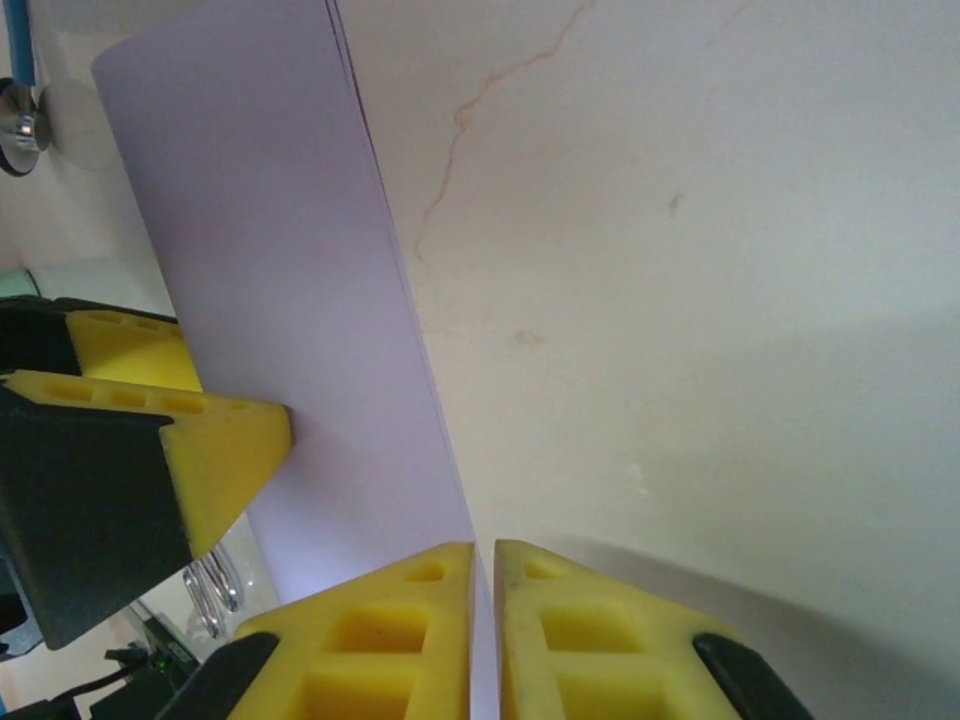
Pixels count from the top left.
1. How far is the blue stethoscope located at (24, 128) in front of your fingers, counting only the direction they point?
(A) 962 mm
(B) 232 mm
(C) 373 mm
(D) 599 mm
(B) 232 mm
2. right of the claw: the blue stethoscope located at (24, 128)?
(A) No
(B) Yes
(A) No
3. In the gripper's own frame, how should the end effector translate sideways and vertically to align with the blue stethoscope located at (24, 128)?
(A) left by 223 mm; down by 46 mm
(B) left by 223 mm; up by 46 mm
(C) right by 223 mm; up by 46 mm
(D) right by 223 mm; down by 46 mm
(B) left by 223 mm; up by 46 mm
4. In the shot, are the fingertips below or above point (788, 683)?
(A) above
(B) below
(A) above
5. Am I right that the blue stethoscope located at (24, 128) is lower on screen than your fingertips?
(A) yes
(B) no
(B) no
